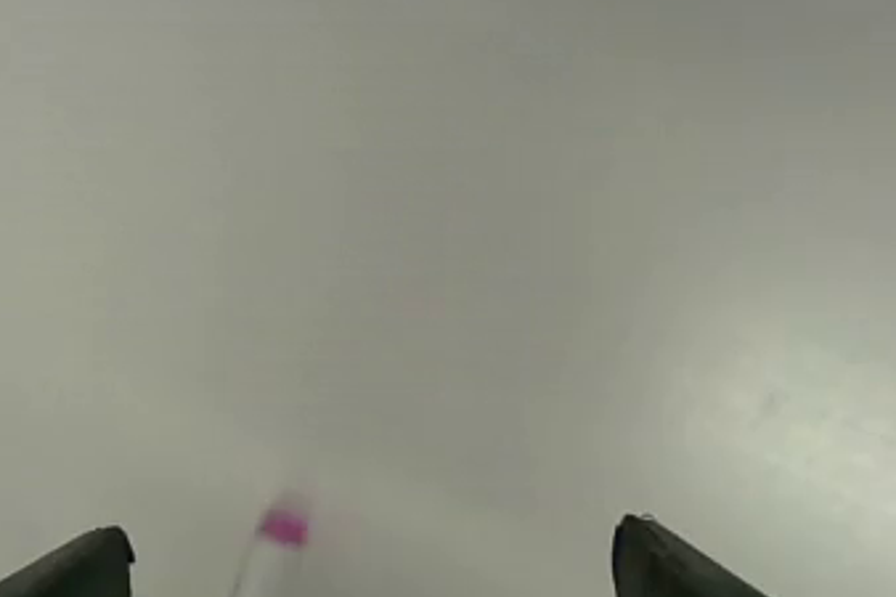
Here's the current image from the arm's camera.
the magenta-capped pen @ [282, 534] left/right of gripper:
Left.
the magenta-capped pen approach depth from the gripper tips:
65 mm.
